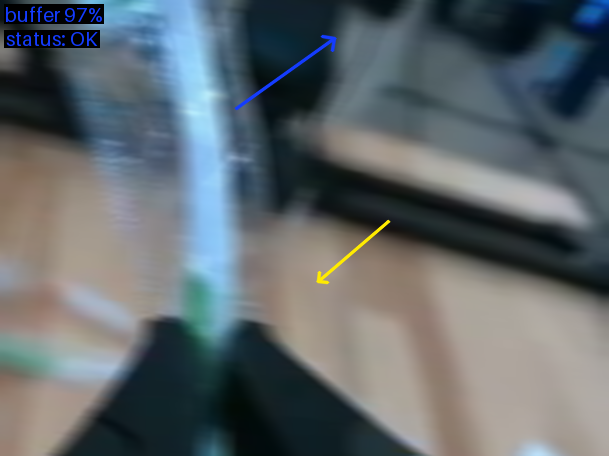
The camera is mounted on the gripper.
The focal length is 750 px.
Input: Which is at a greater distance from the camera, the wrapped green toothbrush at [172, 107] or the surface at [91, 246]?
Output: The surface at [91, 246] is farther.
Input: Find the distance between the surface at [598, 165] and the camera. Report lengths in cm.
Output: Around 355.9 cm.
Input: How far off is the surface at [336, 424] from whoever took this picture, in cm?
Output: Maybe 7.5 cm.
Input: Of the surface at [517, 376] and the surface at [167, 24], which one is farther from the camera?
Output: I'd go with the surface at [517, 376].
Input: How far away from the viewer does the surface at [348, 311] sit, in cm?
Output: The surface at [348, 311] sits about 59.0 cm away.
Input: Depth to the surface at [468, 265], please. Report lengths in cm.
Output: I'd say 71.4 cm.
